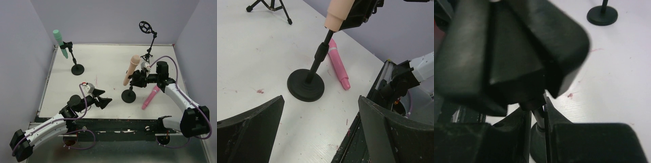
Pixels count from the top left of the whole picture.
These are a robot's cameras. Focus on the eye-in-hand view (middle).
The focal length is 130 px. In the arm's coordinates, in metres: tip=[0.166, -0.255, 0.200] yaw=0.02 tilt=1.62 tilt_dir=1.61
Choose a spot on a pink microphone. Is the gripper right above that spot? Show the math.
Pink microphone: pixel (338, 66)
Going straight down, the gripper lands at: (288, 148)
Gap right in the picture ≈ 0.115 m
Gap up in the picture ≈ 0.273 m
Picture right, in the arm's axes = (cos(yaw), sin(yaw)) = (cos(0.02), sin(0.02)) = (1.000, 0.020)
Picture up, in the arm's axes = (-sin(yaw), cos(yaw)) = (-0.020, 1.000)
Move = gap right × picture right + gap up × picture up = 0.115 × (1.000, 0.020) + 0.273 × (-0.020, 1.000) = (0.110, 0.275) m
Target = tip + move = (0.166, -0.255) + (0.110, 0.275) = (0.276, 0.020) m
Distance to move = √(0.110² + 0.275²) = 0.296 m
Lined up (within 0.02 m)? 0.296 ≥ 0.02, so no
